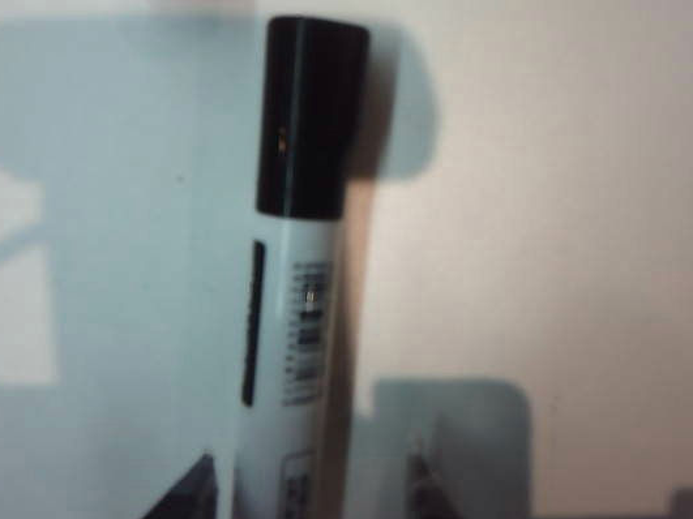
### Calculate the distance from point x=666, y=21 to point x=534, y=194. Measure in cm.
Around 3.7cm, point to point.

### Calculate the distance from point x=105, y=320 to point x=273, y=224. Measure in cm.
Around 4.0cm, point to point.

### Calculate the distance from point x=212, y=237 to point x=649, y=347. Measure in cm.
Around 8.4cm, point to point.

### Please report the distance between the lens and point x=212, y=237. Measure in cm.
10.9cm from the camera.

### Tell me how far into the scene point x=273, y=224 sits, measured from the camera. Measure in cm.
Roughly 9.7cm from the viewpoint.

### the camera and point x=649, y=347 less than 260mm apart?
yes

